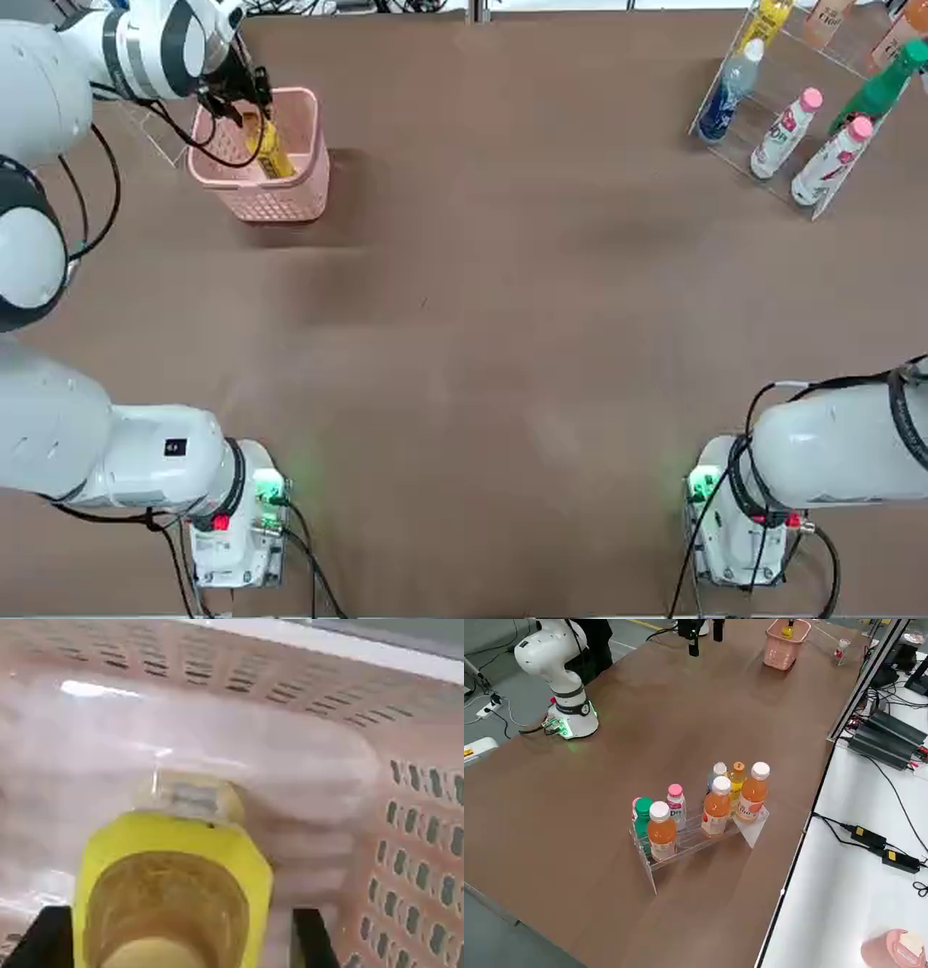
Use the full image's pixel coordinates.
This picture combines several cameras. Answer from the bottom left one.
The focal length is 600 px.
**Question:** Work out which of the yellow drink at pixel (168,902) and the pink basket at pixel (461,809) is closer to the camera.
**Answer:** the yellow drink

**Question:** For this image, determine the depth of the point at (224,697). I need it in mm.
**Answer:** approximately 339 millimeters

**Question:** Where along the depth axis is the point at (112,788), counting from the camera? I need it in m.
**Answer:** approximately 0.349 meters

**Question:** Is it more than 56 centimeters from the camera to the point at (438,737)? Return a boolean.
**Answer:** false

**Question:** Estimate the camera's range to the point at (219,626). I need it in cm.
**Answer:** approximately 18.2 centimeters

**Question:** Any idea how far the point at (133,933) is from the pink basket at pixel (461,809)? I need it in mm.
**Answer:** approximately 172 millimeters

